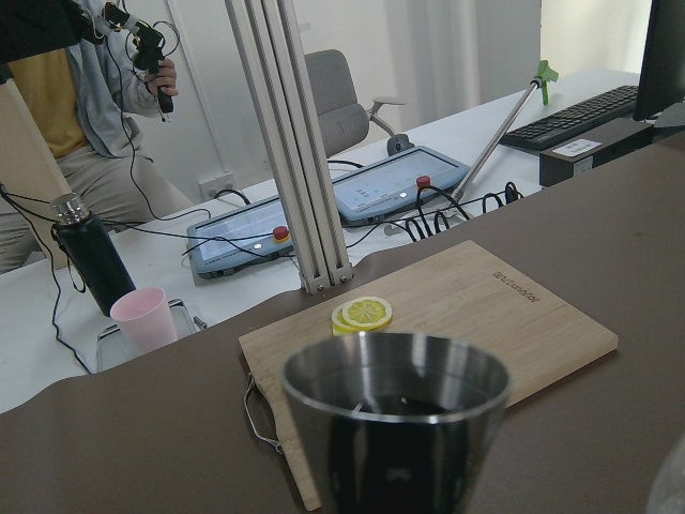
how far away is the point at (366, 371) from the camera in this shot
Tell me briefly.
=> Somewhere near 255 mm.
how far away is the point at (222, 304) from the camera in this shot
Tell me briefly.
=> Somewhere near 873 mm.
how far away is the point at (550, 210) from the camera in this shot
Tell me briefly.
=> Somewhere near 722 mm.
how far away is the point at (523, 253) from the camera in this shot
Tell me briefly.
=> Somewhere near 646 mm.
